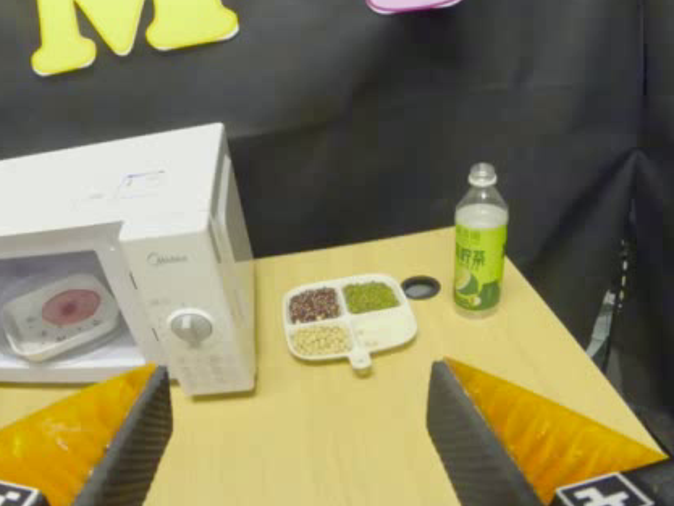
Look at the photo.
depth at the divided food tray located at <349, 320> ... 66 centimetres
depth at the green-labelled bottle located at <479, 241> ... 58 centimetres
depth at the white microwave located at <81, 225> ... 44 centimetres
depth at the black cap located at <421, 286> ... 72 centimetres
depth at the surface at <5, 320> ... 59 centimetres
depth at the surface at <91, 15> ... 65 centimetres
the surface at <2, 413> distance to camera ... 53 centimetres
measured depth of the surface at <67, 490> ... 8 centimetres
